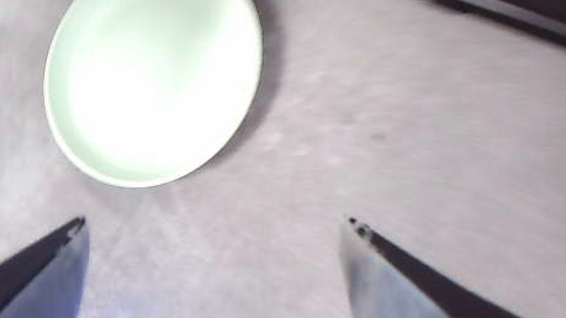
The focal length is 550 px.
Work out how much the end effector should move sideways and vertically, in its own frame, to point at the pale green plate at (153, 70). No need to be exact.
Left: 6cm, then down: 6cm.

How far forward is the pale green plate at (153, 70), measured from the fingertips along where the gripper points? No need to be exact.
About 36cm.

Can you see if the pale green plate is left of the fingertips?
Yes.

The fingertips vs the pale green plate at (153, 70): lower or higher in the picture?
Lower.

